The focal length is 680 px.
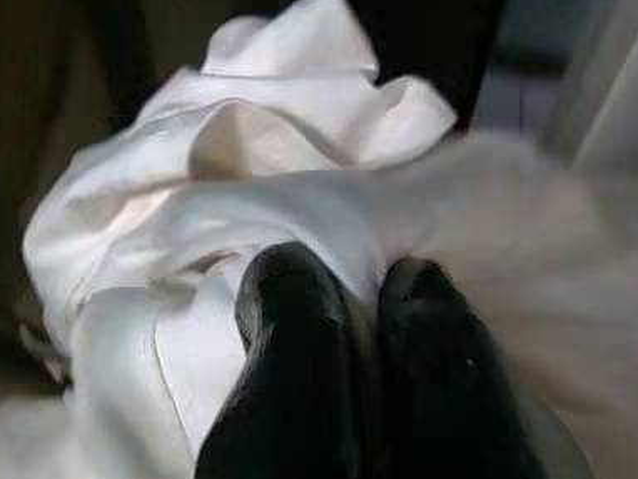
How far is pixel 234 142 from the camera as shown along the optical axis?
0.505ft

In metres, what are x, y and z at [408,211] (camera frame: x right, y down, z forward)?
(0.017, -0.005, 0.127)

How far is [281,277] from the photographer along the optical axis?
0.084 meters

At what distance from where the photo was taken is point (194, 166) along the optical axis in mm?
155

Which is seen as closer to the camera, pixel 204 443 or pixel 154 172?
pixel 204 443

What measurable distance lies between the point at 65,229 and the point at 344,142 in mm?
87

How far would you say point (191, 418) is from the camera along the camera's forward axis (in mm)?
108

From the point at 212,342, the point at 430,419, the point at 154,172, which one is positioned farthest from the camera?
the point at 154,172

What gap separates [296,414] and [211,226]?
0.239 feet

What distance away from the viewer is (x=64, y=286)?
0.190 metres

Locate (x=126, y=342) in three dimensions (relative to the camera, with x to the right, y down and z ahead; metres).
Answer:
(-0.035, 0.019, 0.121)

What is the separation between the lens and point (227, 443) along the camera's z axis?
0.203 ft

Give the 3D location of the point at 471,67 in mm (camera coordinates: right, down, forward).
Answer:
(110, -124, 489)

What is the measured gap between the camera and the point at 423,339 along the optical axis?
7.3cm

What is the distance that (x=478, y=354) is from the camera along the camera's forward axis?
7.0 centimetres

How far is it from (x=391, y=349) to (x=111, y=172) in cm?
11.5

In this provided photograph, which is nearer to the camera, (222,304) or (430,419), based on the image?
(430,419)

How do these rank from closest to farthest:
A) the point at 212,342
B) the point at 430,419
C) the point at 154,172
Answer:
the point at 430,419
the point at 212,342
the point at 154,172

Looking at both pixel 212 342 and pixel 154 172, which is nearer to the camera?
pixel 212 342

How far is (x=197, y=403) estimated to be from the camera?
10.8cm

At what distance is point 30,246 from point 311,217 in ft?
0.406

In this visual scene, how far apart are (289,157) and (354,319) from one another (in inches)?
2.91
